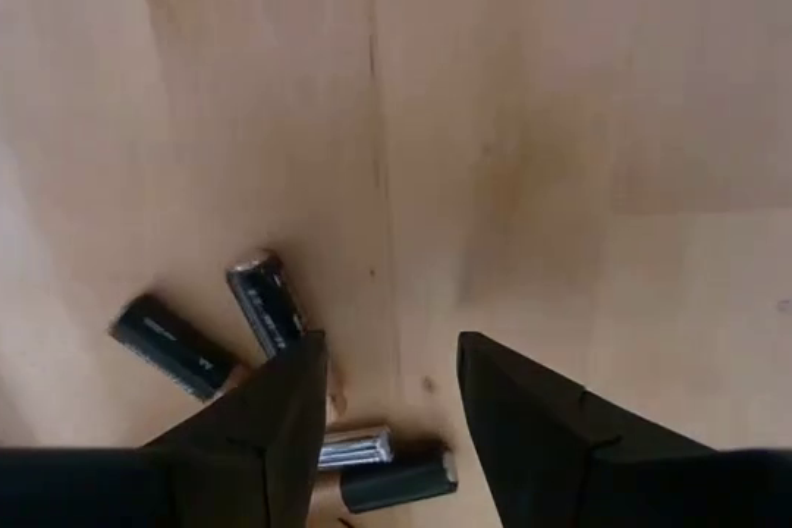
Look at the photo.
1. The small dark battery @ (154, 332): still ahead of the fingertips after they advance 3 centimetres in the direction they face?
no
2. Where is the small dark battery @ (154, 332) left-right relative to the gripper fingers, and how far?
6.4 centimetres to the left or so.
